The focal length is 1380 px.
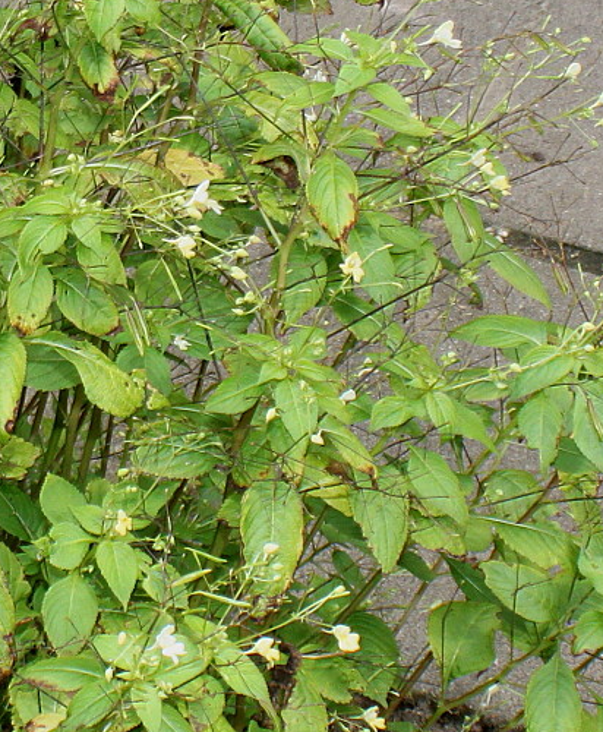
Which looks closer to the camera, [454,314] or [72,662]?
[72,662]

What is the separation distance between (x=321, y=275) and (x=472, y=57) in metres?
2.40

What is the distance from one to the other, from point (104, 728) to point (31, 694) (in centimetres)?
14

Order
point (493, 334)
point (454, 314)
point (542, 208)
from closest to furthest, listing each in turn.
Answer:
1. point (493, 334)
2. point (454, 314)
3. point (542, 208)

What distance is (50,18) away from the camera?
6.28 ft

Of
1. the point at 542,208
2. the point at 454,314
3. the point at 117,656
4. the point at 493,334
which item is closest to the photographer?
the point at 117,656

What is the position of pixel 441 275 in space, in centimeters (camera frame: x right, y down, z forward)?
(22, -14, 219)

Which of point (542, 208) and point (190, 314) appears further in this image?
point (542, 208)

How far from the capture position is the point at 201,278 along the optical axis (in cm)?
196

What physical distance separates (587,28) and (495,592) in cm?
299

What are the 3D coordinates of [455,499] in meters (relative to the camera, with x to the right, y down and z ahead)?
(0.19, 0.16, 1.69)

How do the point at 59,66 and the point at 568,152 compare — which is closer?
the point at 59,66

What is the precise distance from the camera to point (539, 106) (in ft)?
12.9

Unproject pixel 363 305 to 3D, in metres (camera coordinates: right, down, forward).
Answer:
(0.09, -0.08, 1.89)

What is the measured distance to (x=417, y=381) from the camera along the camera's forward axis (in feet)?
5.67

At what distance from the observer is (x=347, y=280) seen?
1.79 meters

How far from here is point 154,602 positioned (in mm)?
1642

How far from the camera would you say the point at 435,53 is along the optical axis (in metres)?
3.80

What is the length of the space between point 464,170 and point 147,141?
0.43 m

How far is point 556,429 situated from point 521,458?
142 centimetres

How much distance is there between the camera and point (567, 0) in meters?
4.46

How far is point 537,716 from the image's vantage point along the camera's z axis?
1.70m

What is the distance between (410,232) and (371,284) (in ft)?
0.50
